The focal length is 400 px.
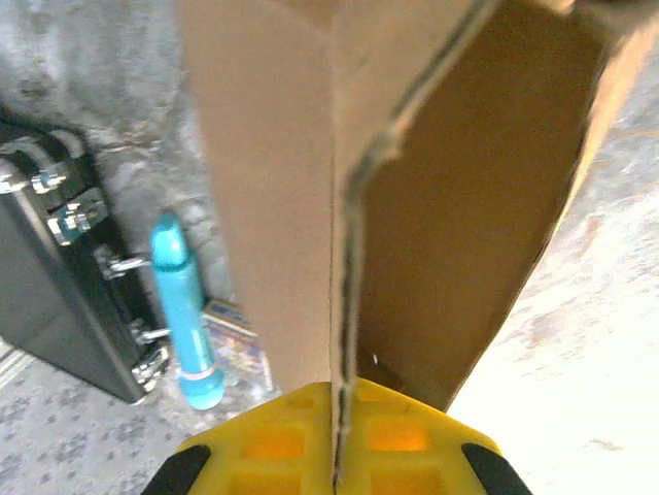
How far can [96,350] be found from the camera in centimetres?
36.3

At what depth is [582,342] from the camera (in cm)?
22.0

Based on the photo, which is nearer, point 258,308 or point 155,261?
point 155,261

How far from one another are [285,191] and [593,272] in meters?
0.161

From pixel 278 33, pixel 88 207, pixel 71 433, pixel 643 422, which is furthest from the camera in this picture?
pixel 71 433

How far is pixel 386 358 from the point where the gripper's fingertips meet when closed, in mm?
153

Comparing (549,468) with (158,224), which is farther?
(549,468)

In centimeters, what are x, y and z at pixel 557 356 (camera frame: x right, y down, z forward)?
(13.2, 6.3, 23.3)

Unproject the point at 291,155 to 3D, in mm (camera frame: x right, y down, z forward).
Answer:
(-20, -48, 210)

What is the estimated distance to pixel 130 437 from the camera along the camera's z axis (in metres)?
0.667

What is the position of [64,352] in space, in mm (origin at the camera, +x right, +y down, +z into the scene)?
(-268, 104, 400)

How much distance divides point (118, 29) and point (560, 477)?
426mm

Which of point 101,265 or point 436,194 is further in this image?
point 101,265

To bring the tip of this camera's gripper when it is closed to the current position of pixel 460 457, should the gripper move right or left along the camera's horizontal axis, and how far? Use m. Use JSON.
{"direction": "right", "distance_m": 0.018}

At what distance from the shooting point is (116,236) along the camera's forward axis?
0.328 meters

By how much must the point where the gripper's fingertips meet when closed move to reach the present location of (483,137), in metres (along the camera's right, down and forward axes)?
(0.059, -0.078, 0.063)

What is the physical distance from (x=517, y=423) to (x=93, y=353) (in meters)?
0.365

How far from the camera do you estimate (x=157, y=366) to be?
42.3 centimetres

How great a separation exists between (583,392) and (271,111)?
0.803 feet

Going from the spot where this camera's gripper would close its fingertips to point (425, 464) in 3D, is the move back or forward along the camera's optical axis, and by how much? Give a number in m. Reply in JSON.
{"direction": "back", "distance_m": 0.035}

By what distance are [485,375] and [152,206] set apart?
265 mm

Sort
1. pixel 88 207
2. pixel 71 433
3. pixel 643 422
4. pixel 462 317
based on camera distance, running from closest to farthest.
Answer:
pixel 462 317
pixel 643 422
pixel 88 207
pixel 71 433

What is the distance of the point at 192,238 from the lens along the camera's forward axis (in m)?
0.304

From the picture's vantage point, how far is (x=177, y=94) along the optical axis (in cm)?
22.2

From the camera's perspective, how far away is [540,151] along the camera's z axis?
15.5 cm

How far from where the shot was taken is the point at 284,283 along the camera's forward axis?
0.281 meters

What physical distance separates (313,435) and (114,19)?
0.233 m
